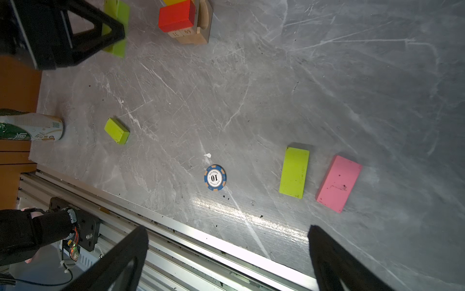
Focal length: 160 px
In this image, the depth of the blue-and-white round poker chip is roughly 273 mm.
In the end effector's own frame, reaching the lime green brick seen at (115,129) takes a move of 238 mm left, 52 mm down and 267 mm forward.
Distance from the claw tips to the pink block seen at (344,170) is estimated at 177 mm.
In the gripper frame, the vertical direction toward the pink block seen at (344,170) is down.
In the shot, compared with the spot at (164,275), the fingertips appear higher.
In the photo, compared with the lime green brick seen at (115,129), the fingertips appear lower.
